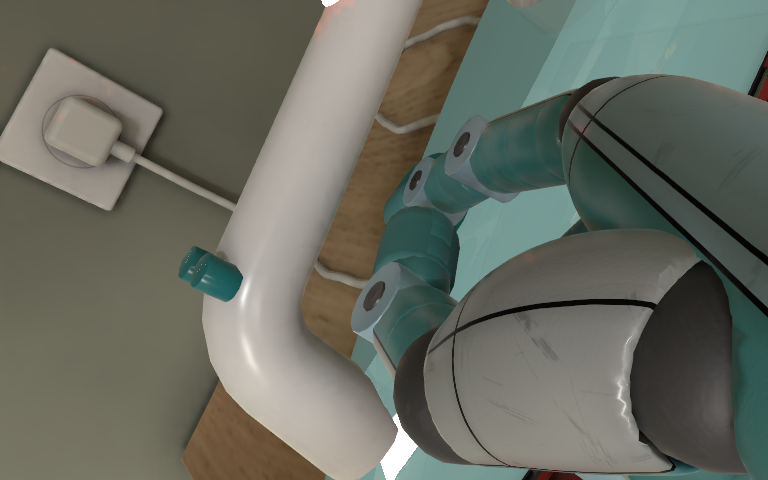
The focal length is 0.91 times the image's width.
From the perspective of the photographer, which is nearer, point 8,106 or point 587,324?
point 587,324

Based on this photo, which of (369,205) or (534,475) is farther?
(369,205)

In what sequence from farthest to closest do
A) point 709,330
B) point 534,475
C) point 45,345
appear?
point 45,345
point 534,475
point 709,330

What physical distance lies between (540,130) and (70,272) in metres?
0.437

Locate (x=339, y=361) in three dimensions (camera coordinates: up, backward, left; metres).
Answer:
(-0.041, -0.237, 0.015)

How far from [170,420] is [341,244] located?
207mm

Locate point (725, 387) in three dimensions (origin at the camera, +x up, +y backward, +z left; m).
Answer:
(-0.016, -0.078, -0.038)

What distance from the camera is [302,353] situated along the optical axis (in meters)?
0.224

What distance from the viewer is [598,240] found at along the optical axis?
96mm

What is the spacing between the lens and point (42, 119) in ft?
1.557

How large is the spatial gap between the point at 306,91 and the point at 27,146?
1.087 feet

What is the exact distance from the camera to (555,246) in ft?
0.333

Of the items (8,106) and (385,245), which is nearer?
(385,245)

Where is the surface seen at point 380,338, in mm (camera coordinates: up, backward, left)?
(-22, -157, 1)

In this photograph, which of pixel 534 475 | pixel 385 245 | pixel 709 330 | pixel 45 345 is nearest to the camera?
pixel 709 330

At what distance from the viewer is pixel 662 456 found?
9.1 centimetres

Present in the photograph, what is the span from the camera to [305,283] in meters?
0.228

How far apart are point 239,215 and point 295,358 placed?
0.158 ft

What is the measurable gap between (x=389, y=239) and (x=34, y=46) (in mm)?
399

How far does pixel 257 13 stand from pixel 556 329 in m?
0.505

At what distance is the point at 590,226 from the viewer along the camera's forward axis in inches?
4.80

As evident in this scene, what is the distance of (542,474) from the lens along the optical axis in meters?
0.255

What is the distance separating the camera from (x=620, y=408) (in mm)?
86
